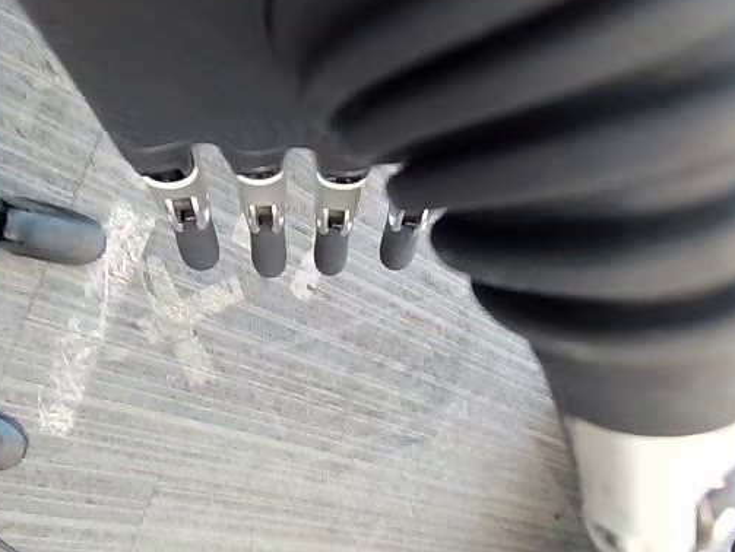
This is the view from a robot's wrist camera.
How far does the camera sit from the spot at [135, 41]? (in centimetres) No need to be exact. It's about 7 cm away.
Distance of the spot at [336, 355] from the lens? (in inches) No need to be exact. About 33 in.
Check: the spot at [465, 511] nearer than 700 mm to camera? No.
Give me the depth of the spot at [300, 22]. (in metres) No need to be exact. That's 0.06 m.
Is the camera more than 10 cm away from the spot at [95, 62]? No.
